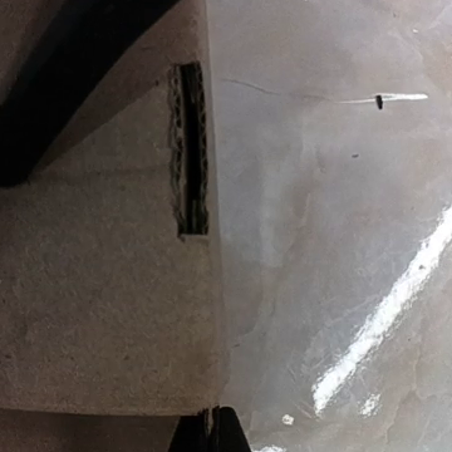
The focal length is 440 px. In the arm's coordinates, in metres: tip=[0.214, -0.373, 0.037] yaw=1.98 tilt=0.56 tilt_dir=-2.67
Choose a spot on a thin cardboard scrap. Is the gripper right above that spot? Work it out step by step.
Thin cardboard scrap: at (53, 294)
Spot straight below the gripper: (209, 388)
Error right in the image ~ -0.026 m
Error up in the image ~ 0.033 m
Image right, in the arm's axes = (cos(yaw), sin(yaw)) = (cos(1.98), sin(1.98)) = (-0.398, 0.917)
Image up, in the arm's axes = (-sin(yaw), cos(yaw)) = (-0.917, -0.398)
Move = error right * image right + error up * image up = -0.026 * (-0.398, 0.917) + 0.033 * (-0.917, -0.398) = (-0.020, -0.037) m
New position = tip + move = (0.214, -0.373) + (-0.020, -0.037) = (0.194, -0.410) m
Length of the move = sqrt((-0.020)**2 + (-0.037)**2) = 0.042 m
Lined up (within 0.02 m)? 0.042 >= 0.02, so no
